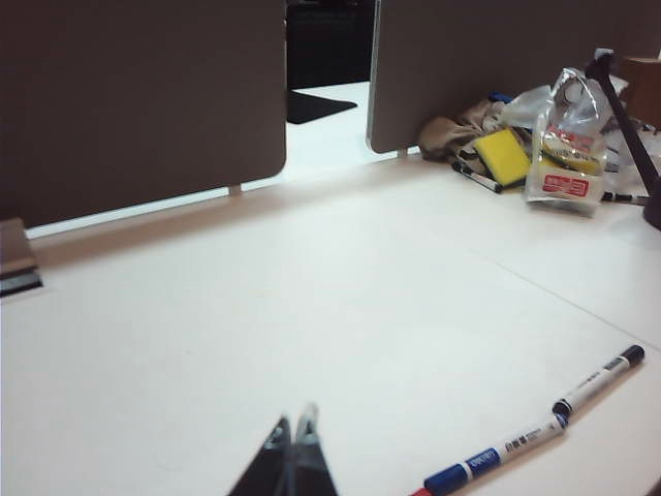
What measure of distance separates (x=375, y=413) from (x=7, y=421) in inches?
12.39

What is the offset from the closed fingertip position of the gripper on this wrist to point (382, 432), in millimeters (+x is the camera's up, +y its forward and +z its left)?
(-118, 304, -46)

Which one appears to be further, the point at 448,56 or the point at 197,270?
the point at 448,56

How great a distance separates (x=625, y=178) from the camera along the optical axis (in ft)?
3.115

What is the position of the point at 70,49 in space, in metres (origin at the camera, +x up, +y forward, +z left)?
(0.247, 0.580, 0.331)

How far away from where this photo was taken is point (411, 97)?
95.7cm

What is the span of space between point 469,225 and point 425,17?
1.351 feet

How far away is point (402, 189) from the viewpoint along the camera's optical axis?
880 millimetres

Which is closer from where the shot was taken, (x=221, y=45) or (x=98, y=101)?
(x=98, y=101)

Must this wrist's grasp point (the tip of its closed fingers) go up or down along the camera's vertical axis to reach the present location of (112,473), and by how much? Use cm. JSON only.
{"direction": "down", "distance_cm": 13.3}

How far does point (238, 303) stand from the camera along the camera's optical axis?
21.91 inches

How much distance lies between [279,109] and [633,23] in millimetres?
964

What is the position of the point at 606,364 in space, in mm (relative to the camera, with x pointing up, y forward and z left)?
(-118, 483, -274)

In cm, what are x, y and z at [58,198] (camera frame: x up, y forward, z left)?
(7.0, 65.2, 38.9)

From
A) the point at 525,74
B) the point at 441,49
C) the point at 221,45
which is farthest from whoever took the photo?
the point at 525,74

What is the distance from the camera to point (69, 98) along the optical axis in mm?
604

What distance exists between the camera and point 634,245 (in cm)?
71.4

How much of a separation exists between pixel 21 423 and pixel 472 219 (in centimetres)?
64.9

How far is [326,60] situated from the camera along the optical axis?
2503 mm

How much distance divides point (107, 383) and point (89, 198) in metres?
0.340

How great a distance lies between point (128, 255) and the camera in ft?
2.109

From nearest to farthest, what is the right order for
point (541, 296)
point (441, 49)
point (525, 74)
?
point (541, 296) < point (441, 49) < point (525, 74)

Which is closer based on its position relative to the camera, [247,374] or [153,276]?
[247,374]

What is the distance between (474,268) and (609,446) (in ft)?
0.948

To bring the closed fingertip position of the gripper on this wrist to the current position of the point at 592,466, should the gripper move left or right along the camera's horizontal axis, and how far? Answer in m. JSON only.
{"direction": "right", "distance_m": 0.211}

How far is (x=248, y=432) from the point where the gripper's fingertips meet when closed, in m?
0.330

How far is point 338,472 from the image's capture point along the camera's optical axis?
1.198ft
